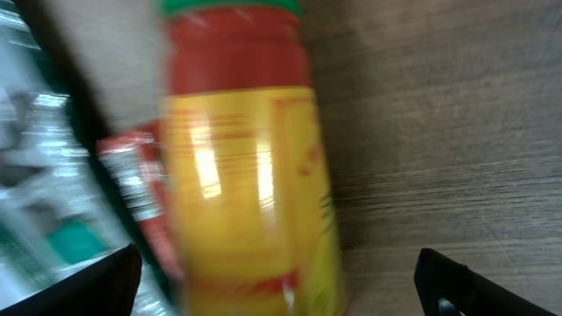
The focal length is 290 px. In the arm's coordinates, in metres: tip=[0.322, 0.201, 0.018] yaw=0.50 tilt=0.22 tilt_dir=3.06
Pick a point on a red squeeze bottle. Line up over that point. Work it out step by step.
Red squeeze bottle: pixel (252, 218)
Where the gripper would land: (277, 261)
Gap right in the picture ≈ -0.004 m
Gap up in the picture ≈ 0.024 m
Picture right, in the arm's axes = (cos(yaw), sin(yaw)) = (cos(0.50), sin(0.50)) = (0.878, 0.479)
Picture up, in the arm's axes = (-sin(yaw), cos(yaw)) = (-0.479, 0.878)
Move = gap right × picture right + gap up × picture up = -0.004 × (0.878, 0.479) + 0.024 × (-0.479, 0.878) = (-0.015, 0.019) m
Target = tip + move = (0.322, 0.201) + (-0.015, 0.019) = (0.307, 0.220) m
Length of the move = √((-0.015)² + 0.019²) = 0.024 m
Lined up before moving (within 0.02 m)? 0.024 ≥ 0.02, so no
